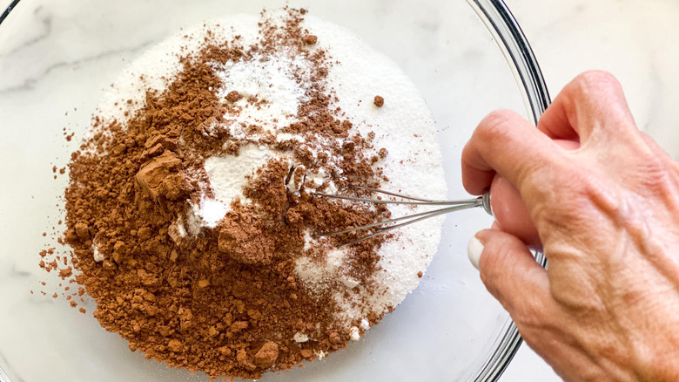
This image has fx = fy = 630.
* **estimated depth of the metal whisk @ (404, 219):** 0.32 meters
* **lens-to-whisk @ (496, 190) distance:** 0.26 meters
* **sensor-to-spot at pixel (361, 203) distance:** 0.32 meters
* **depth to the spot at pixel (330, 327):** 0.33 meters
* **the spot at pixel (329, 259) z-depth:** 0.31 meters
